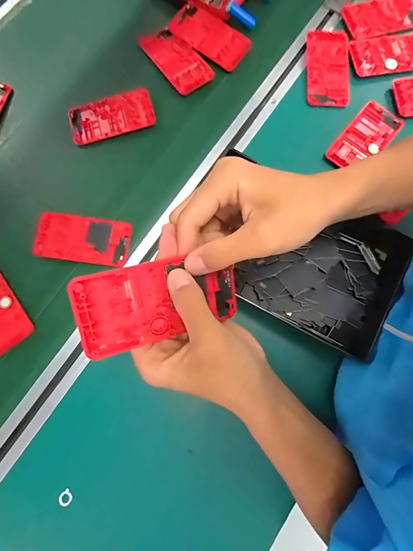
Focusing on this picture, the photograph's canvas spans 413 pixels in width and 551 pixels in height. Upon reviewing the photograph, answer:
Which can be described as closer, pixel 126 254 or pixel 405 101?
pixel 126 254

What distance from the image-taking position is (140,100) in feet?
1.432

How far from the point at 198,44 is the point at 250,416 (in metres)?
0.512

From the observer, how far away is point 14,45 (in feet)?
1.908

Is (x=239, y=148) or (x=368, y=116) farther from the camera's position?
(x=239, y=148)

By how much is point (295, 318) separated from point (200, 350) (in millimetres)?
182

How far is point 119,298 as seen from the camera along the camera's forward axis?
21.5 cm

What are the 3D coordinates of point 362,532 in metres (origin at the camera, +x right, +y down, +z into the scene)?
(0.122, 0.200, 0.231)

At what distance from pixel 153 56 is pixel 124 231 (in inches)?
10.92

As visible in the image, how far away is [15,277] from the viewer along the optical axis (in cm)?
38.7

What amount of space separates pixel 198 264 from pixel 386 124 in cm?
40.7

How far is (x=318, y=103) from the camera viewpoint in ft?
1.432

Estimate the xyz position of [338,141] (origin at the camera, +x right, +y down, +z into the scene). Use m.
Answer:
(0.190, -0.192, 0.424)

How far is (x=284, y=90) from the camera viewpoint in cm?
44.7

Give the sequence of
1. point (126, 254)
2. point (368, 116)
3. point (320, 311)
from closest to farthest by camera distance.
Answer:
point (320, 311), point (126, 254), point (368, 116)

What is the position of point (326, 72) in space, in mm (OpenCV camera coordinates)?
(179, -305, 442)

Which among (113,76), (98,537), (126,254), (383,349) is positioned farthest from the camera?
(113,76)

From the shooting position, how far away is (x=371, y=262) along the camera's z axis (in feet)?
1.206

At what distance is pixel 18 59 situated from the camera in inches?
23.53

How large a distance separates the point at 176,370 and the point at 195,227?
106 mm

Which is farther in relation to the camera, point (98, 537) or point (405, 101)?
point (98, 537)

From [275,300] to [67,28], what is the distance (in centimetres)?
64.9

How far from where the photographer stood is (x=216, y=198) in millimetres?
210
